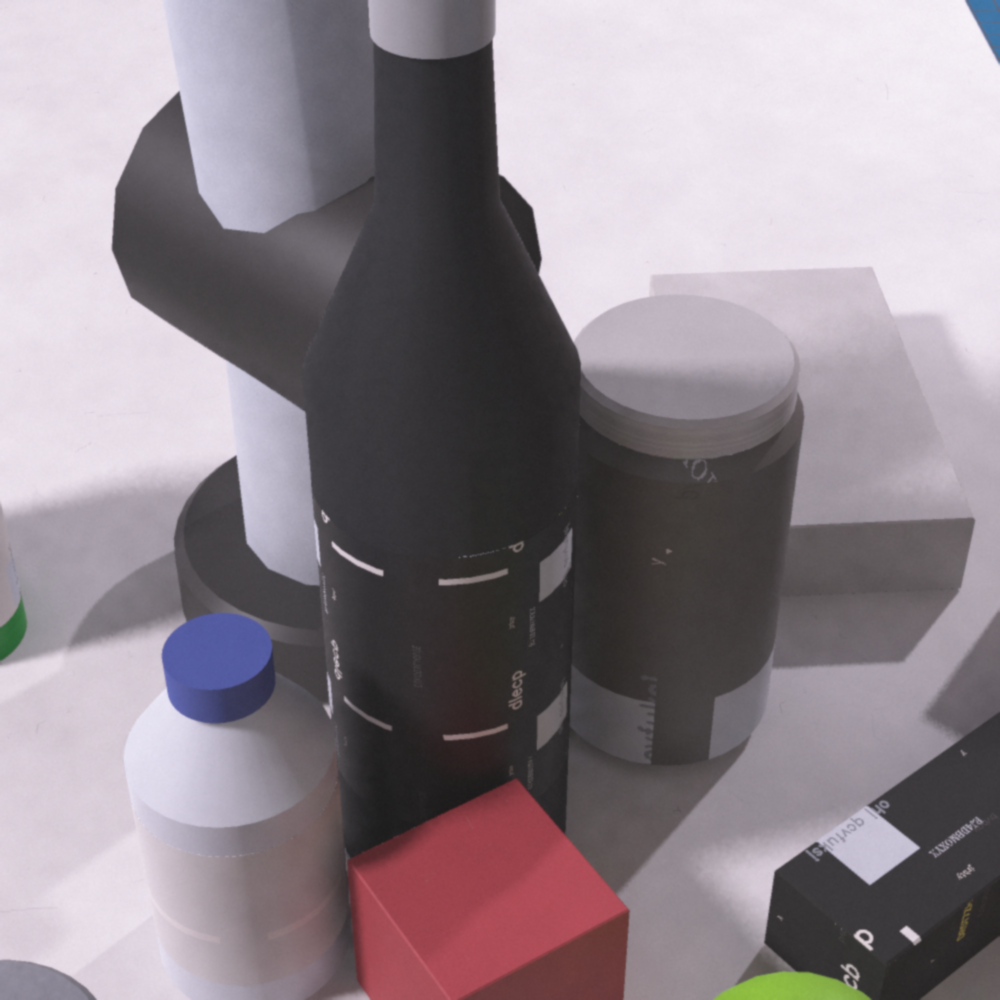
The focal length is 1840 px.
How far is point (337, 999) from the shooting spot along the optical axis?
56.5 cm

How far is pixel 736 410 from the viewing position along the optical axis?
0.545 metres

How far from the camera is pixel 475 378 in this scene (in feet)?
1.537

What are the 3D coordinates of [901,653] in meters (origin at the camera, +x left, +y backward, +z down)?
(-0.148, -0.681, 0.057)

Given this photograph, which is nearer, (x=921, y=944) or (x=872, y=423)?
(x=921, y=944)

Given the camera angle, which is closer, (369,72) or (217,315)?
(369,72)

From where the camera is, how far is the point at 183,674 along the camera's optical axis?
497mm

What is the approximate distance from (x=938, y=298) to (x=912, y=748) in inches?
11.42

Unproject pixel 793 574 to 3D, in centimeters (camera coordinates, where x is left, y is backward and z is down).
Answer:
(-11.1, -69.7, 2.8)

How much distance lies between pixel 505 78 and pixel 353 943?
591mm

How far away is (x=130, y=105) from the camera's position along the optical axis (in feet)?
3.316

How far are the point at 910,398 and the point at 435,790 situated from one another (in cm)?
29.3

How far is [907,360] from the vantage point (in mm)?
763

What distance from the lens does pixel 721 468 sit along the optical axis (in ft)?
1.812

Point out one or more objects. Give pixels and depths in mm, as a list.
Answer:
- bottle [239, 819]: 505 mm

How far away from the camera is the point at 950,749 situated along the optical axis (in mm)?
594

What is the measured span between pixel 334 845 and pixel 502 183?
0.210 m

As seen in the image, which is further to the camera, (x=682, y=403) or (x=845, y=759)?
(x=845, y=759)
